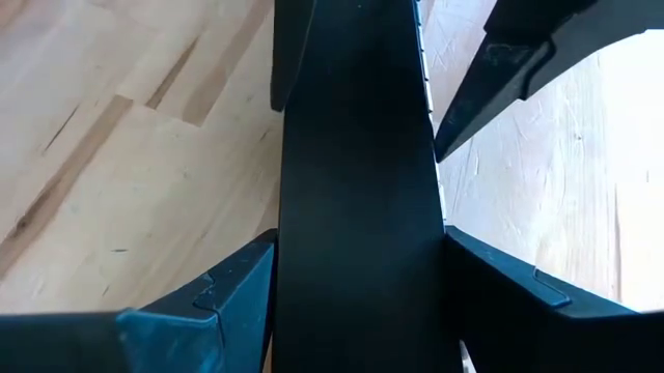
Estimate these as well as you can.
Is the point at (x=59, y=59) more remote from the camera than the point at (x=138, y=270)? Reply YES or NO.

YES

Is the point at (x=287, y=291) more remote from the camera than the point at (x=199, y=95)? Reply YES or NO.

NO

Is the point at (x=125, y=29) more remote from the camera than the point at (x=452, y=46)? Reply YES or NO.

NO

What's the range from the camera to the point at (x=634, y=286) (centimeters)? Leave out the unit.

16.8

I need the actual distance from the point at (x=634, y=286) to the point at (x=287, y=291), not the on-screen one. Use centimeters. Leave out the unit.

18.4

